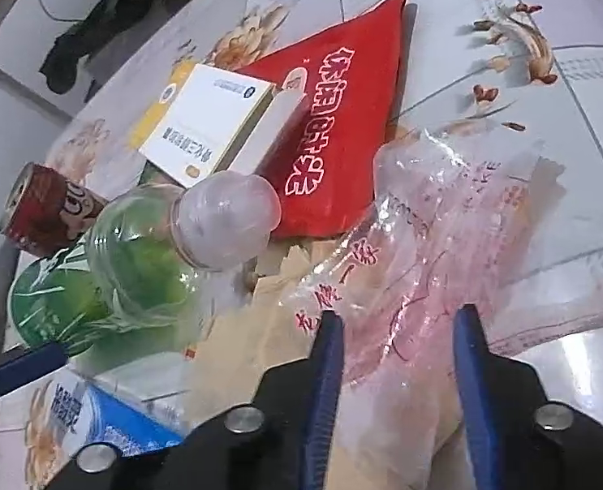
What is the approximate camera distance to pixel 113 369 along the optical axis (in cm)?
31.6

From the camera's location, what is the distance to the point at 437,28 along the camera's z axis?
0.23m

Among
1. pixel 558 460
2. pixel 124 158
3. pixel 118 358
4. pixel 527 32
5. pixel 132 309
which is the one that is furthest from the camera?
pixel 124 158

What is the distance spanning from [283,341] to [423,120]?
0.365ft

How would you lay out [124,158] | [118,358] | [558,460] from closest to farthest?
[558,460], [118,358], [124,158]

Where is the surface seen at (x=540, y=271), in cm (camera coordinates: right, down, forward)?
(7.8, 1.0, 15.0)

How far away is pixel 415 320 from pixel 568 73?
4.72 inches

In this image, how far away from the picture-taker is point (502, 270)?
157mm

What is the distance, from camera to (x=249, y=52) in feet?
1.19

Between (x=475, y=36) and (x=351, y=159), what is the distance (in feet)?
0.27

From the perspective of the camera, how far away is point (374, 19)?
0.836 feet

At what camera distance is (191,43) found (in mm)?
462

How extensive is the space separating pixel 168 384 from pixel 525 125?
8.77 inches

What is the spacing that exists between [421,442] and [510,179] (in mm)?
95

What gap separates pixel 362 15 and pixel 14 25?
4.888ft

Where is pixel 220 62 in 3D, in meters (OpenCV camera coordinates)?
(-0.071, -0.148, 0.391)

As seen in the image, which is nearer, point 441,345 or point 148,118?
point 441,345

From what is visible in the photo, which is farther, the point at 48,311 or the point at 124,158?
the point at 124,158

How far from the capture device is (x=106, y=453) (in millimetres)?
75

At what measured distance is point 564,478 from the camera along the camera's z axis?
61 millimetres

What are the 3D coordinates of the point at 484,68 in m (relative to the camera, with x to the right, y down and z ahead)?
(0.078, -0.077, 0.198)

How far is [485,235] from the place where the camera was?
0.16m

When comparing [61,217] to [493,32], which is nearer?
[493,32]
